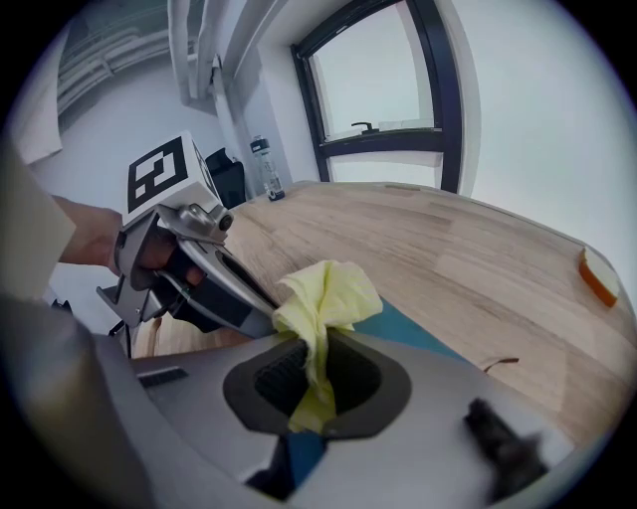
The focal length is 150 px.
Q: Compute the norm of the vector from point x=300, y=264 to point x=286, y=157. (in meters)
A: Best guess: 1.007 meters.
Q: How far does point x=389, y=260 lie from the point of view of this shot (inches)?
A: 7.1 inches.
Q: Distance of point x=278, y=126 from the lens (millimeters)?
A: Roughly 795 millimeters from the viewpoint.
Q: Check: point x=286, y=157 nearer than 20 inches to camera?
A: nope
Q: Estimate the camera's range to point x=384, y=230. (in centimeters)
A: It's roughly 23.8 centimeters from the lens.
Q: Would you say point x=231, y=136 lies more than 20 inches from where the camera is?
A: yep
